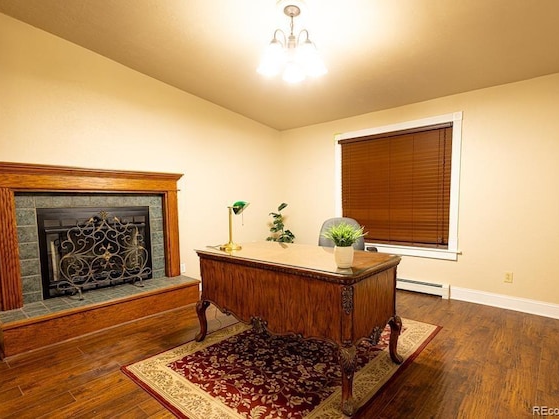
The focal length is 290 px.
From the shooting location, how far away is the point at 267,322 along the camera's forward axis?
196 centimetres

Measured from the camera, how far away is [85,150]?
2944 millimetres

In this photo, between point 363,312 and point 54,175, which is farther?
point 54,175

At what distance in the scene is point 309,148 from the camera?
476 cm

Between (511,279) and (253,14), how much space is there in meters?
3.59

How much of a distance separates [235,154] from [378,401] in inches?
139

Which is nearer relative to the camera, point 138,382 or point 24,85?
point 138,382

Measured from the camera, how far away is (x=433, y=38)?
238cm

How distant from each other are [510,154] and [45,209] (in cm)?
471

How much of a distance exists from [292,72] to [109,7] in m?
1.62

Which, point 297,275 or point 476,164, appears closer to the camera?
point 297,275

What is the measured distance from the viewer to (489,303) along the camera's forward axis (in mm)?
3245

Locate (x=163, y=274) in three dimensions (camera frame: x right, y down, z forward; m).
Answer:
(-1.44, 0.81, 3.58)

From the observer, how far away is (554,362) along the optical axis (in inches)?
83.4

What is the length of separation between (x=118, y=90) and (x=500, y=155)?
4196 millimetres

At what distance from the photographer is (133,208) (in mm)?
3324

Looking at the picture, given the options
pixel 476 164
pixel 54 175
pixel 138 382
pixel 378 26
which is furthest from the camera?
pixel 476 164

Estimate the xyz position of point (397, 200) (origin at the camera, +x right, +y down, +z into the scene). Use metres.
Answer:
(1.57, -0.12, 3.90)

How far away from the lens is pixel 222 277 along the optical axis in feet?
7.42

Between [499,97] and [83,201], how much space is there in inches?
178

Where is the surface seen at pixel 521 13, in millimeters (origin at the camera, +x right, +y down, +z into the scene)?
(1681, -1363, 2037)

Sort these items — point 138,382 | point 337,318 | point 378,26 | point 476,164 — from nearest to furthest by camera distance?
1. point 337,318
2. point 138,382
3. point 378,26
4. point 476,164

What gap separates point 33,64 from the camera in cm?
263
